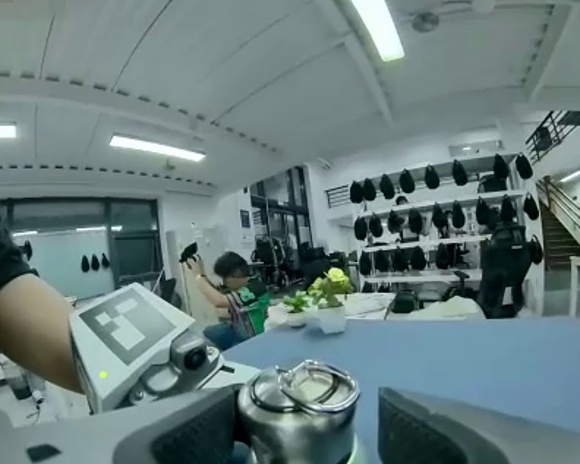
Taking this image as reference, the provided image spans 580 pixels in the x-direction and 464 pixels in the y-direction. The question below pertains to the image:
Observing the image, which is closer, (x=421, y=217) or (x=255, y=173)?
(x=421, y=217)

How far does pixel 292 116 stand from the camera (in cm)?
286.8

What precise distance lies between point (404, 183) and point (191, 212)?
387.9 cm

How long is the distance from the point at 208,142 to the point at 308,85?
1600 millimetres

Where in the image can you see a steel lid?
(299, 416)

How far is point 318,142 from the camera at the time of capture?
343.6 cm

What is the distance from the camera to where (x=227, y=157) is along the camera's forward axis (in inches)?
144.71

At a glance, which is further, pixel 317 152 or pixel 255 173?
pixel 255 173

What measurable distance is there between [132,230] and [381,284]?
13.862 feet

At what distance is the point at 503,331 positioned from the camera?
0.987 ft

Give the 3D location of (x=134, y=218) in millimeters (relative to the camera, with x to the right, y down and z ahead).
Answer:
(-2888, -355, 3738)

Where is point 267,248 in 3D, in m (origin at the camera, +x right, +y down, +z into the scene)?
(-0.578, 0.397, 5.596)

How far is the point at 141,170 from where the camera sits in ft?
11.29

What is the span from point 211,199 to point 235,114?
2511 millimetres

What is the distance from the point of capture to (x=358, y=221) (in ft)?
8.08

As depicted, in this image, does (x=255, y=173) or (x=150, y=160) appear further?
(x=255, y=173)

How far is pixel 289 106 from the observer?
264.5 centimetres

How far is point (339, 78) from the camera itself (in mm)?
2222
